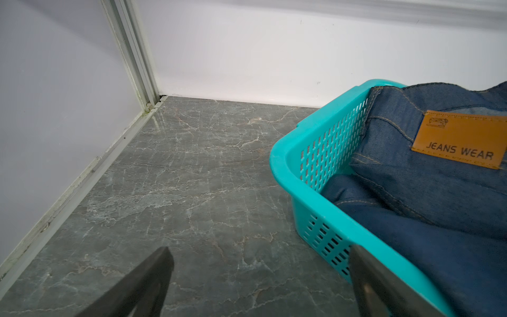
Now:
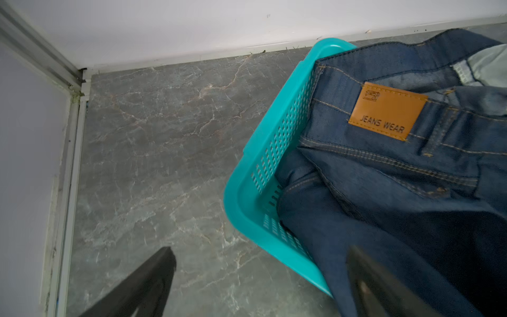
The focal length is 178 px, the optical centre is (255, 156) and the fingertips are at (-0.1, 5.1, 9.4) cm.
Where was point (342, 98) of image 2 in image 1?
[403, 119]
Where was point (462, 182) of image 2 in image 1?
out of view
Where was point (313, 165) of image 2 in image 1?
[370, 189]
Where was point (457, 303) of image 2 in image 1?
out of view
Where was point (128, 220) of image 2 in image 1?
[141, 202]
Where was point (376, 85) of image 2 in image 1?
[441, 113]
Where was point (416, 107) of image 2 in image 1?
[503, 129]
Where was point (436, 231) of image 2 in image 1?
out of view
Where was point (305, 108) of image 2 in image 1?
[357, 131]
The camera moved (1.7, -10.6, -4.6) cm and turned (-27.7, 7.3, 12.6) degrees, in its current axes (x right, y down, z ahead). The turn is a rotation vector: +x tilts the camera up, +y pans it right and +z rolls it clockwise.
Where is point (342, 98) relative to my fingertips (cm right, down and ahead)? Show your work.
Match in image 1: (403, 119)
Lens distortion: small
Without the rotation = (403, 119) rotated by (27.7, -7.3, -12.6) degrees = (381, -19)
Disparity in y = -19 - 98 = -117 px
Pixels from centre = -19 - 156 = -175 px
Depth = (focal length * move down - pixels from centre * move ahead) / disparity = (178 * (-10.6) - (-175) * (-4.6)) / (-117) = (-1886.8 - 805) / (-117) = -2691.8 / (-117) = 23.0 cm
Right of the camera ~ 11.3 cm
Down from the camera ~ -7.0 cm
Offset = (right, down, depth) - fingertips = (11.3, -7.0, 23.0) - (-0.1, 5.1, 9.4) = (11.4, -12.1, 13.6) cm
If I closed now, would that point be between the fingertips? no
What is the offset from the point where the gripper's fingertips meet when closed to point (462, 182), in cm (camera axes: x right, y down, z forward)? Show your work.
Match in image 1: out of view, so can't triangulate
Estimated depth ~ 20.0 cm
Right of the camera = (x - centre x) * depth / focal length = (462 - 255) * 20.0 / 178 = 23.3 cm
Down from the camera = (y - centre y) * depth / focal length = (182 - 156) * 20.0 / 178 = 2.9 cm
Offset = (right, down, depth) - fingertips = (23.3, 2.9, 20.0) - (-0.1, 5.1, 9.4) = (23.4, -2.2, 10.6) cm
If I closed now, would that point be between the fingertips? no
